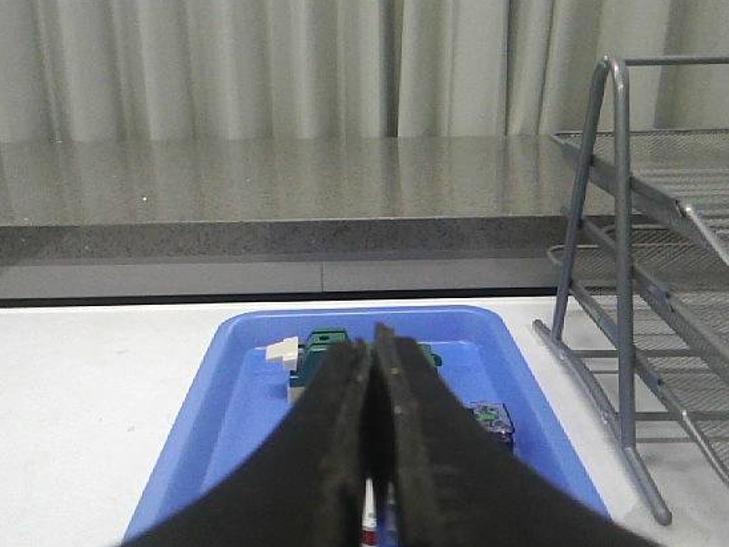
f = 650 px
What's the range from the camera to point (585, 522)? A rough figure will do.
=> Somewhere near 7 centimeters.
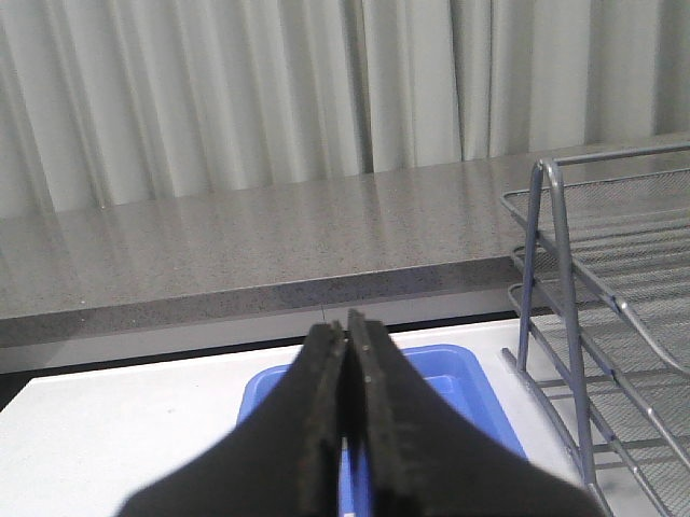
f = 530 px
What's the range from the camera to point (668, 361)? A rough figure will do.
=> Somewhere near 33 centimeters.
